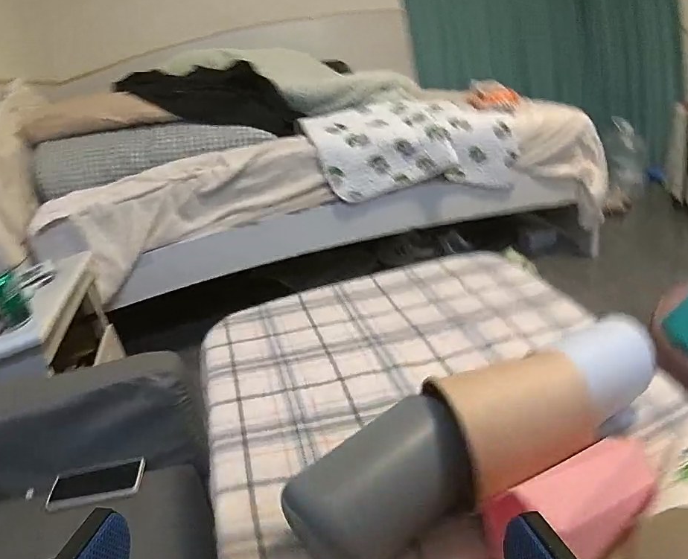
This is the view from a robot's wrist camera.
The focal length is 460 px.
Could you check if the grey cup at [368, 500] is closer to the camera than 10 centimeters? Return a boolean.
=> false
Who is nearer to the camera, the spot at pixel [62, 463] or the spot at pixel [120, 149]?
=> the spot at pixel [62, 463]
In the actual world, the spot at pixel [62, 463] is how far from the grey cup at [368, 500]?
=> 58.3 centimeters
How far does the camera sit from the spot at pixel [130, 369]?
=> 59.0 centimeters
